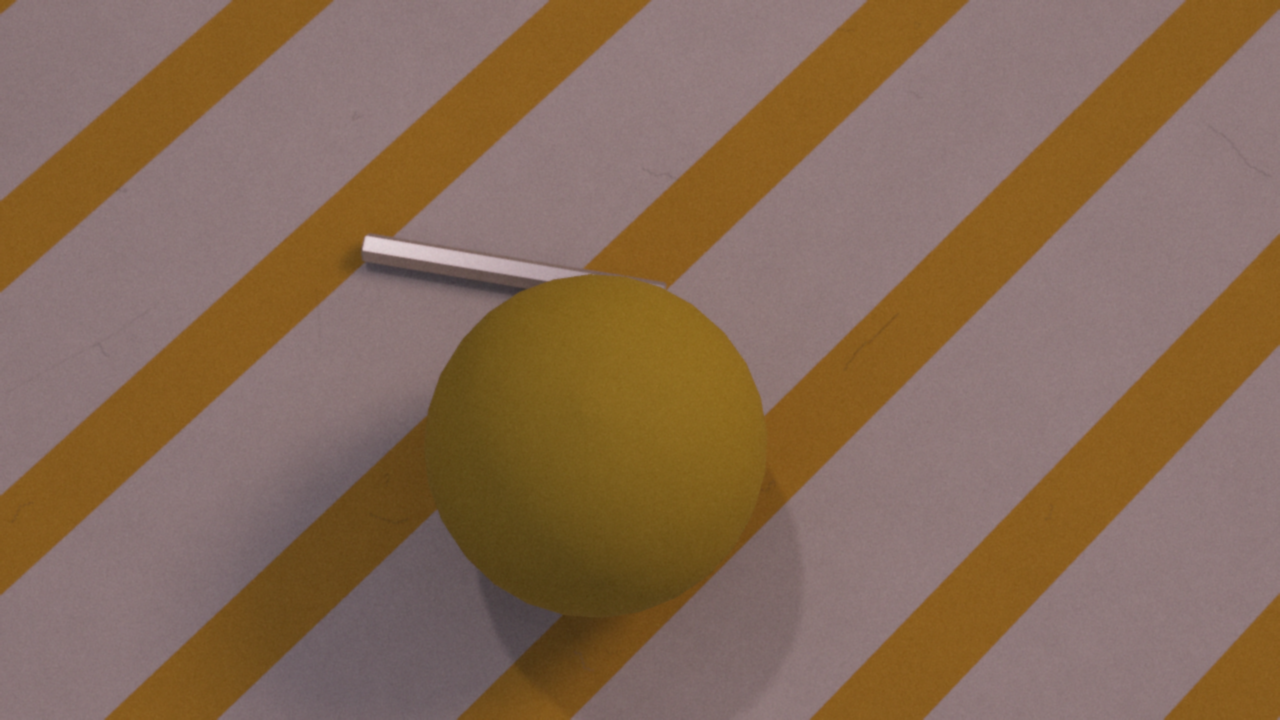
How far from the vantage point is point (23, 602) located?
10.26 inches

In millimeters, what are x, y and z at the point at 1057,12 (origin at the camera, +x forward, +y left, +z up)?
(283, -66, 55)

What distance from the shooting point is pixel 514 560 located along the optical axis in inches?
8.93

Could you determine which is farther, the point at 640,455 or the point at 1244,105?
the point at 1244,105

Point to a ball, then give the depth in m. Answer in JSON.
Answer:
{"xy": [595, 445], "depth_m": 0.219}

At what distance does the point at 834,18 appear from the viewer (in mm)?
283

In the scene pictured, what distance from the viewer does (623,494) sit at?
0.220 metres

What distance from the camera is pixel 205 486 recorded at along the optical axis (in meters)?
0.265

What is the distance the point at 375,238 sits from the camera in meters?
0.270

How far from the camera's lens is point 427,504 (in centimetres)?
26.4

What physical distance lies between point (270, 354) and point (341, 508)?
1.04 inches

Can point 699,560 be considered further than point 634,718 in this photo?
No

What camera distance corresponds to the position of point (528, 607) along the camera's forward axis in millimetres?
260

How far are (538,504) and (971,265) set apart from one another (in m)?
0.088

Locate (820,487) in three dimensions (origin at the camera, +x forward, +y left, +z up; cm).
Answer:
(26.4, -2.7, -1.9)

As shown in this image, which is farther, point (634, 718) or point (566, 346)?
point (634, 718)
